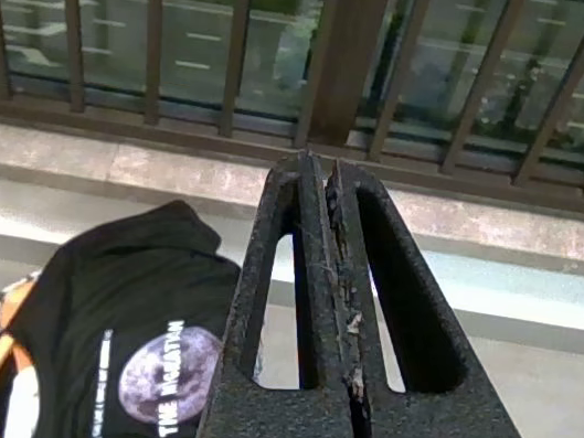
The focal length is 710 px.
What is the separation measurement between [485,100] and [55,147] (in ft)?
2.299

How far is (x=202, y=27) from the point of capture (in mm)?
1084

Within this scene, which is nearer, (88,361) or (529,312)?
(88,361)

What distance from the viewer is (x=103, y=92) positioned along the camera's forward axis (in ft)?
3.901

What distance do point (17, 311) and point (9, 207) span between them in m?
0.432

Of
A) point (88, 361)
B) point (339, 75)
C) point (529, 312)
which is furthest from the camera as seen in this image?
point (529, 312)

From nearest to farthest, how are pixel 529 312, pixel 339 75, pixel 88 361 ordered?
pixel 88 361
pixel 339 75
pixel 529 312

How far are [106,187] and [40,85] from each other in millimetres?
209

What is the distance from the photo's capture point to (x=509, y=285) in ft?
4.235

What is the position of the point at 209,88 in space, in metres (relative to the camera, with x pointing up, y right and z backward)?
(0.216, -0.136, -1.174)

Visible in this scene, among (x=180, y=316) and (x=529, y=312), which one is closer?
(x=180, y=316)

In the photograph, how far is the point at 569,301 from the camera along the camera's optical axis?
1.306 metres

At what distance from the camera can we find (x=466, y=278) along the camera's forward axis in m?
1.285

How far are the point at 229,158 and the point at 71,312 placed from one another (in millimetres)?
431

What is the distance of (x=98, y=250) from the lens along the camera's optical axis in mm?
936

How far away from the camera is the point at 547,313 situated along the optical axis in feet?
4.384

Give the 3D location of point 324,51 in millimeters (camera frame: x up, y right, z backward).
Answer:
(249, 47, -1057)

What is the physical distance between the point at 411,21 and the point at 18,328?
2.182 feet

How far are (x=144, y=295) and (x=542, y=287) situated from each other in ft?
2.420

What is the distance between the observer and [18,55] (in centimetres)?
114.8

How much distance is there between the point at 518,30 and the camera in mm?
1025

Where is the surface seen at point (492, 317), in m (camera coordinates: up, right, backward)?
(-0.178, 0.369, -1.341)

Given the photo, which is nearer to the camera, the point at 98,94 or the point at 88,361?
the point at 88,361
